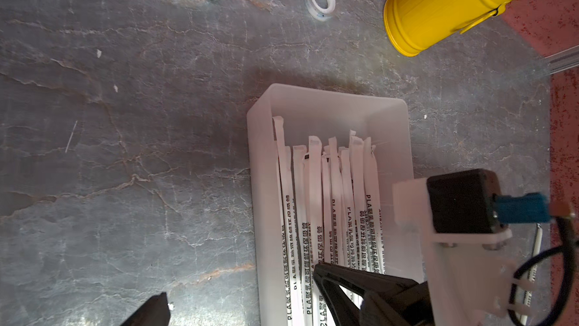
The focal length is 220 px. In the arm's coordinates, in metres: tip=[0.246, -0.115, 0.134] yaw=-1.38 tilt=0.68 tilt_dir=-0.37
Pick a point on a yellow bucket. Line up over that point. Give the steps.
Yellow bucket: pixel (427, 11)
Going straight down, the gripper lands at: (210, 247)
Error right in the picture ≈ 0.260 m
Error up in the picture ≈ 0.267 m
Picture right, in the arm's axes = (cos(yaw), sin(yaw)) = (cos(-1.38), sin(-1.38)) = (0.190, -0.982)
Picture up, in the arm's axes = (-sin(yaw), cos(yaw)) = (0.982, 0.190)
Move = error right × picture right + error up × picture up = 0.260 × (0.190, -0.982) + 0.267 × (0.982, 0.190) = (0.312, -0.205) m
Goal = tip + move = (0.246, -0.115) + (0.312, -0.205) = (0.558, -0.320) m
Length of the move = √(0.312² + (-0.205)²) = 0.373 m
Lined up before the move (within 0.02 m)? 0.373 ≥ 0.02, so no
